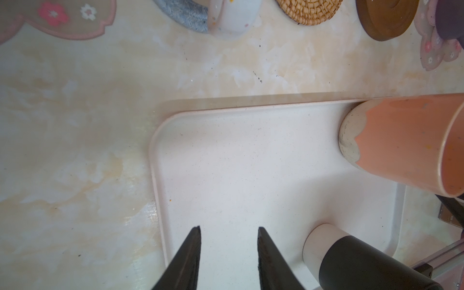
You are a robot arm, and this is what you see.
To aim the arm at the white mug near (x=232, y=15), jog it one millimetre right and one hundred three millimetres up.
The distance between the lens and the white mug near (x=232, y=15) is seventy-three millimetres.
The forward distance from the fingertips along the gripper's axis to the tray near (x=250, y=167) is eighty-eight millimetres.
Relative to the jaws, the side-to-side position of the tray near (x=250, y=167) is twenty-four millimetres right.
